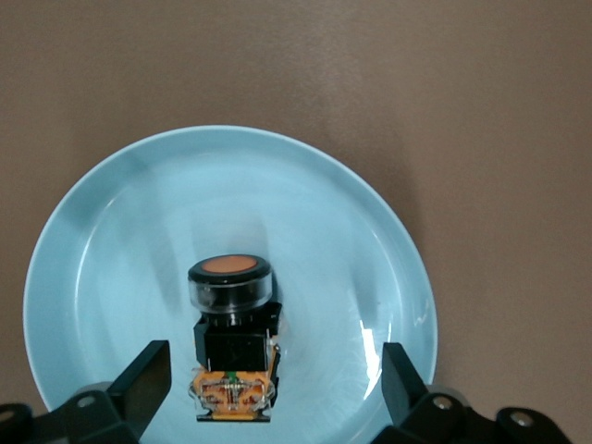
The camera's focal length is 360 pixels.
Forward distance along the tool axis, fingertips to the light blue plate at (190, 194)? 0.3 inches
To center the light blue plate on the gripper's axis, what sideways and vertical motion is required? Left by 1.6 inches / up by 3.0 inches
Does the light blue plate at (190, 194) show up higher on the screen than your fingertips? Yes
